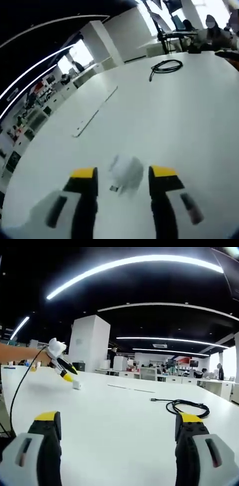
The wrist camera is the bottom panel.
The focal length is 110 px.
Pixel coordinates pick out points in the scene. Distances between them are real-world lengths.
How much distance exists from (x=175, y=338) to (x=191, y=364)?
65.00 inches

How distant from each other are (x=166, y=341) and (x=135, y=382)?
5.069 meters

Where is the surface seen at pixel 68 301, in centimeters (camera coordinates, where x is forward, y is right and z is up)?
(254.7, -158.8, 205.3)

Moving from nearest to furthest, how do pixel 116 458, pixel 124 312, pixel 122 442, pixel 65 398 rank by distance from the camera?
pixel 116 458 < pixel 122 442 < pixel 65 398 < pixel 124 312

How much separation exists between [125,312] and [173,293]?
177.3 cm

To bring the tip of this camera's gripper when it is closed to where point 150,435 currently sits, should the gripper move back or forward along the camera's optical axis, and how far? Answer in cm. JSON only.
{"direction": "forward", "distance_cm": 4.1}

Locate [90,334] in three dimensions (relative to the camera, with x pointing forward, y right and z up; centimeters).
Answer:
(327.8, -96.0, 106.8)

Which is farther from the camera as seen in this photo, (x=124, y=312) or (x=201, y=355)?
(x=201, y=355)

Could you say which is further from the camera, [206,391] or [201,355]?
[201,355]

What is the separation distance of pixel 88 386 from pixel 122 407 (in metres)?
0.313

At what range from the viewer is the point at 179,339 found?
4.498 m

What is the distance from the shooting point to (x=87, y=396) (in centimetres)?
38.2

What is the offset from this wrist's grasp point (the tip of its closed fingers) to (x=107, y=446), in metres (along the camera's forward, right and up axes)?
(0.004, -0.028, -0.068)

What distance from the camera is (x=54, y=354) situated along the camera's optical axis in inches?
14.86

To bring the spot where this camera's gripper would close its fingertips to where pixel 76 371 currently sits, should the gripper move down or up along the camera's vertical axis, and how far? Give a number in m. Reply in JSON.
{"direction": "up", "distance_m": 0.033}

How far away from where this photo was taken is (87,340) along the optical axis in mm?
3302

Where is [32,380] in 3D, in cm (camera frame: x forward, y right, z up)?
(46.3, -51.7, -7.9)

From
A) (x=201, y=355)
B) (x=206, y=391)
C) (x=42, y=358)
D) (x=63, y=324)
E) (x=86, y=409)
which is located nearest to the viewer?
(x=86, y=409)

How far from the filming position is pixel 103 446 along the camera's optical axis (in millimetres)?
129

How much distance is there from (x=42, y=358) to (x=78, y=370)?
2.837 meters

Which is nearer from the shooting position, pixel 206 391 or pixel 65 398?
pixel 65 398

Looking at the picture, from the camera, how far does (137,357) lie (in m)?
5.842

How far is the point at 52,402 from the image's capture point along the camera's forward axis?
0.854ft

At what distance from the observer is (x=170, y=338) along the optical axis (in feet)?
15.273

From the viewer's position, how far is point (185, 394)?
526 mm

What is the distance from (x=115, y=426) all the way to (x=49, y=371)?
43.84 inches

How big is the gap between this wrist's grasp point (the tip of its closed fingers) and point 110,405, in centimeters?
20.7
